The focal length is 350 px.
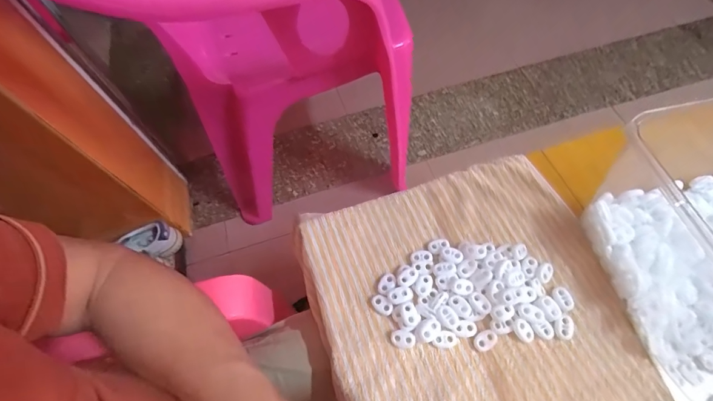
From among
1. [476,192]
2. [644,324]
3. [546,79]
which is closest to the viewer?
[644,324]

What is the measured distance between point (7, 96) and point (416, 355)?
627 mm

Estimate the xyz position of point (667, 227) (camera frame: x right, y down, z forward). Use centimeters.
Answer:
(28.8, 2.5, 32.2)

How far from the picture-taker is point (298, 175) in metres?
1.037

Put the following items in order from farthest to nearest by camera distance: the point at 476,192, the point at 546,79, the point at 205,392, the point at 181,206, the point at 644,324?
the point at 546,79
the point at 181,206
the point at 476,192
the point at 644,324
the point at 205,392

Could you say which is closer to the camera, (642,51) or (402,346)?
(402,346)

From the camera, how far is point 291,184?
1.049 m

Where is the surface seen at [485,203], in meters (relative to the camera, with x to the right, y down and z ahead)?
(0.145, 0.003, 0.389)

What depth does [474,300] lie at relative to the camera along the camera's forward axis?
12.92 inches

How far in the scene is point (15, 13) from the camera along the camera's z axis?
1.700 feet

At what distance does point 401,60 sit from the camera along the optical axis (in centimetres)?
67.1

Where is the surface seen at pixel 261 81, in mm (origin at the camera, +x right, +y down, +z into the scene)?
(-168, -209, 611)

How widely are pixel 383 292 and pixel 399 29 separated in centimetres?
47.6

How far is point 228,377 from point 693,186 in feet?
1.514

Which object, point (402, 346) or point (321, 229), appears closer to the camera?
point (402, 346)

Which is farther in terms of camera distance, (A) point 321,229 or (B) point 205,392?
(A) point 321,229

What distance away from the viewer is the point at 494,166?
40.8cm

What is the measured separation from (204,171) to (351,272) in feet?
2.820

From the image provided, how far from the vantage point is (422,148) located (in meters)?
1.106

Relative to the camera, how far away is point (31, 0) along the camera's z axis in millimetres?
531

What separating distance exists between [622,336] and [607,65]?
1.241 meters

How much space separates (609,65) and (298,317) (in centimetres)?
138.4

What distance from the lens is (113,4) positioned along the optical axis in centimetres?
35.2
